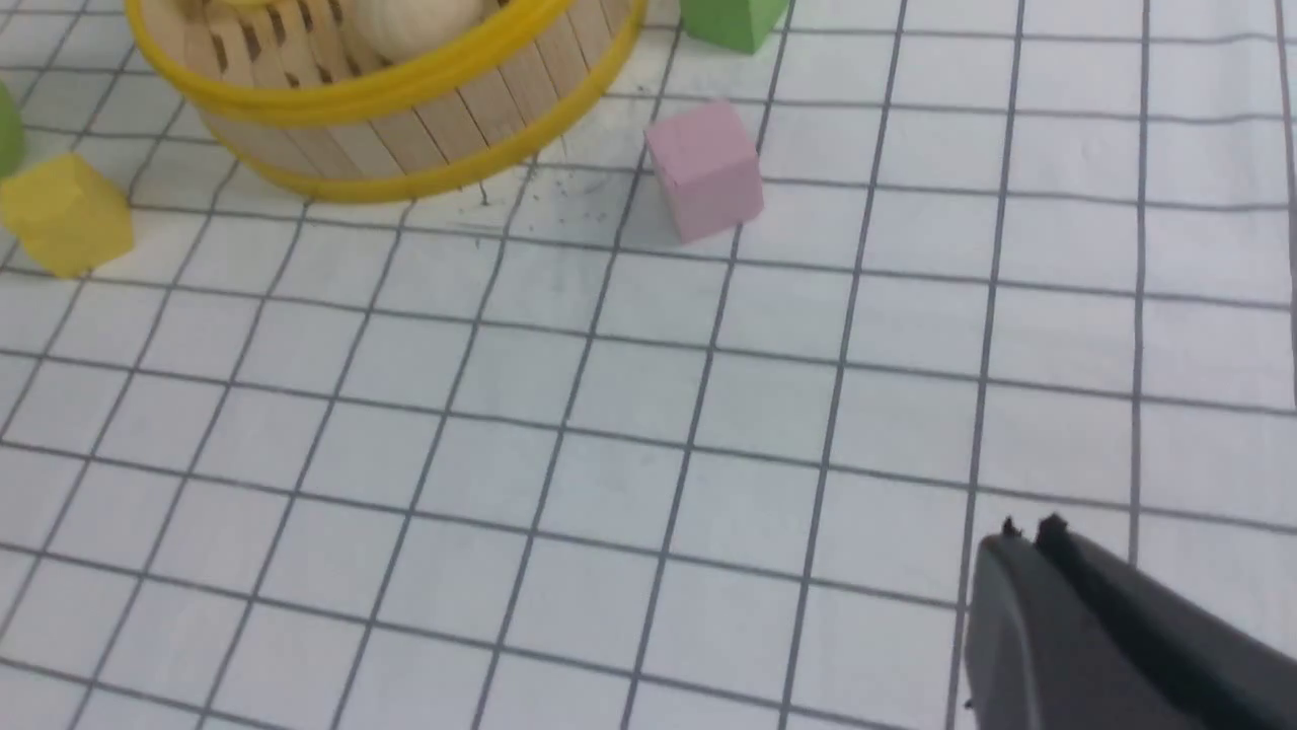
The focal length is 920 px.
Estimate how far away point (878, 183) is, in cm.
36.1
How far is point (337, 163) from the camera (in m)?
0.38
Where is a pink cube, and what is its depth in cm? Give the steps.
Position in the image: (705, 170)
Edges: (688, 112), (730, 228)
Apparent size = sqrt((730 - 688)^2 + (228 - 112)^2) = 123 px
Actual size: about 4.7 cm
Distance from the camera = focal length * actual size / apparent size = 920 * 4.7 / 123 = 35.2 cm
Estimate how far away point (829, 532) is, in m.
0.30
